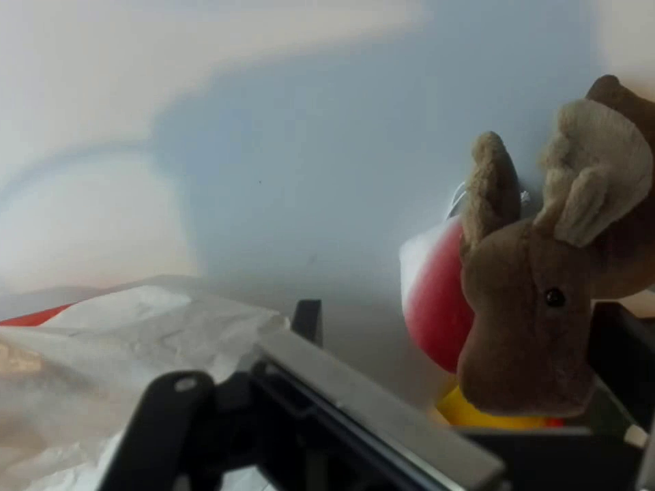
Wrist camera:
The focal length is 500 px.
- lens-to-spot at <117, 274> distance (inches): 11.5
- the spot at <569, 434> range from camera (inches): 3.6
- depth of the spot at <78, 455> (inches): 9.5
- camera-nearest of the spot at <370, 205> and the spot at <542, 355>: spot at <542, 355>
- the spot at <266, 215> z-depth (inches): 11.1
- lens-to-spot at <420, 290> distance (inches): 9.3
